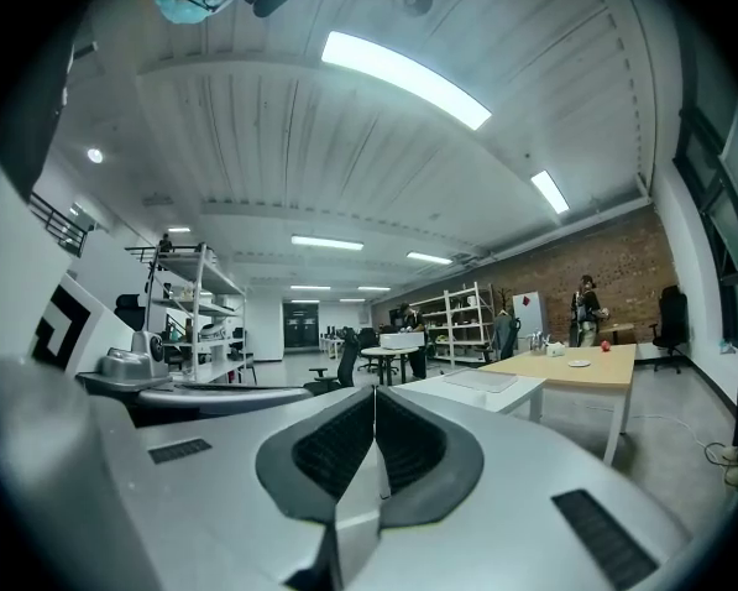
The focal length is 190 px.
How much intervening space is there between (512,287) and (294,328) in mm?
6865

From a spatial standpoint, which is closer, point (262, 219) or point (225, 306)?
point (262, 219)

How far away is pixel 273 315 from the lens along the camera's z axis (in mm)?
6472

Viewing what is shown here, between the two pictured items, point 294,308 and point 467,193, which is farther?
point 294,308

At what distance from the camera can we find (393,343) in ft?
9.71

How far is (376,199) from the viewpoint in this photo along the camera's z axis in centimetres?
246.6

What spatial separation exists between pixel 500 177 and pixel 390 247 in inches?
101.58

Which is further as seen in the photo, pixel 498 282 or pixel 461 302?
pixel 461 302

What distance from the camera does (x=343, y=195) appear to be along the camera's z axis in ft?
7.69

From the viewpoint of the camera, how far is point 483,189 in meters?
2.16

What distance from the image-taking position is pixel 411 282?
6.38 meters

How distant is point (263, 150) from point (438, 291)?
560.0cm

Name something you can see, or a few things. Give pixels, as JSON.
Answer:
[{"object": "dish", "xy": [579, 362]}]

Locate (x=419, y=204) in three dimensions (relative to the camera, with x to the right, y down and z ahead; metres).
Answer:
(0.751, -1.363, 2.577)

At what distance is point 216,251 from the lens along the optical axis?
10.037 feet

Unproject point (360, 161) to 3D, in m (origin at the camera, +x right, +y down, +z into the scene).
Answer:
(-0.104, -1.457, 1.779)

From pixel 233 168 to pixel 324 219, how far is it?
1397mm

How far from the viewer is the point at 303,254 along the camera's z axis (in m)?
4.18
